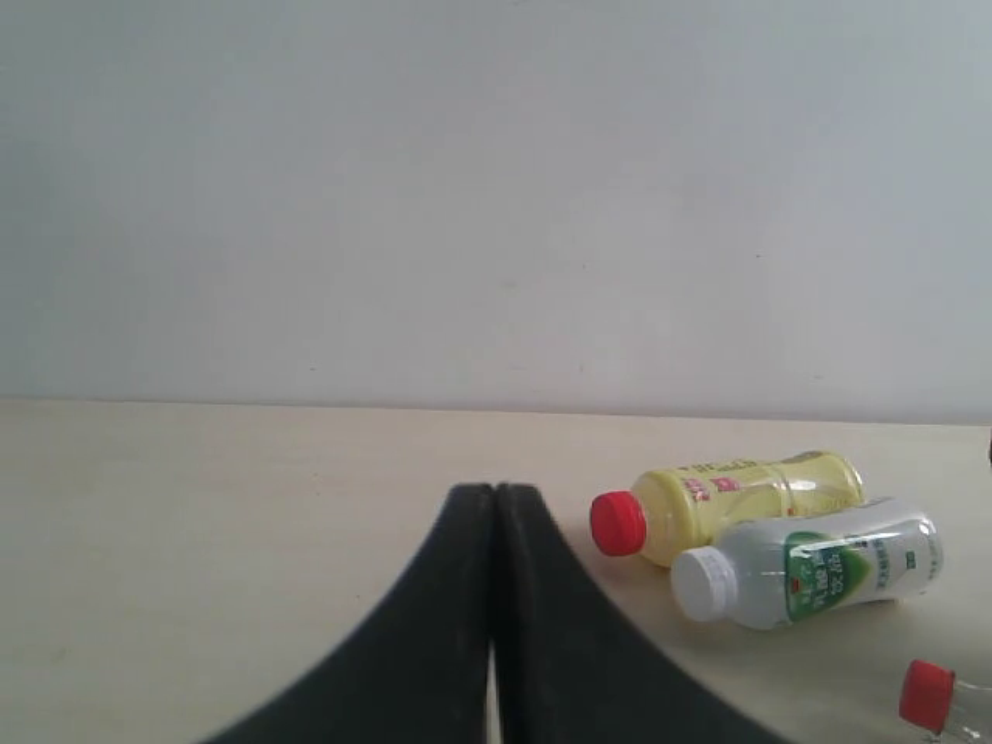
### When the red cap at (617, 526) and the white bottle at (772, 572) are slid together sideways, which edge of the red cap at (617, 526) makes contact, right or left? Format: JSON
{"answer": "right"}

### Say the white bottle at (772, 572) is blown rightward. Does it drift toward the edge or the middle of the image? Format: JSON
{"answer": "the edge"}

